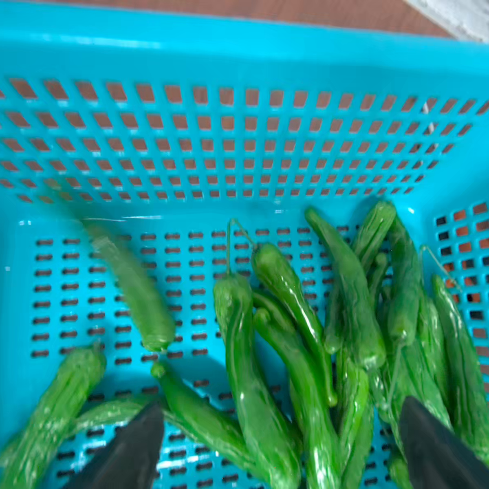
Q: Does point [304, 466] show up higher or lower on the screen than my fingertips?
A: lower
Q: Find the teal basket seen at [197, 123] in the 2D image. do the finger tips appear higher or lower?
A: lower
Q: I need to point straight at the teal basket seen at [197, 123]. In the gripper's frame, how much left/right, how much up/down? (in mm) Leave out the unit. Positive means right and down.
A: [-40, -80]
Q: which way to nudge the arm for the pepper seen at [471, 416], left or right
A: right
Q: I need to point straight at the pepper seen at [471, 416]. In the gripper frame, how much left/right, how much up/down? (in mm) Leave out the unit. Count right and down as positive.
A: [109, 65]
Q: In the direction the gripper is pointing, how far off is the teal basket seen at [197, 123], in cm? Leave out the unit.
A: 7.4
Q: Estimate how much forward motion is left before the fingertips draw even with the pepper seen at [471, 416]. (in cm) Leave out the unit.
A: 3.9
